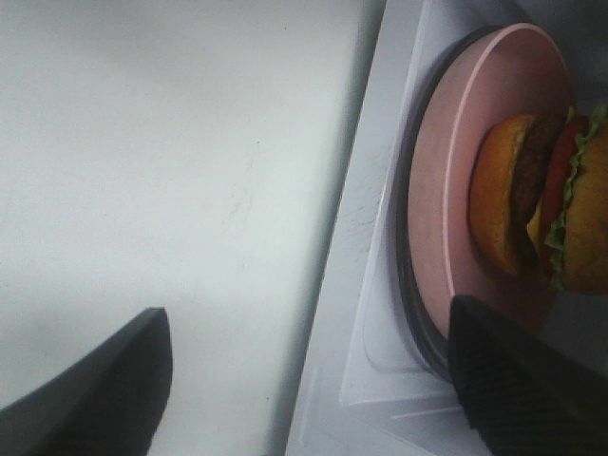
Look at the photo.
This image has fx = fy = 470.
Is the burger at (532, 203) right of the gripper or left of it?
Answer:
Hmm, right.
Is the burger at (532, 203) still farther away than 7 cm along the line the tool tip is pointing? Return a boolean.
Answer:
true
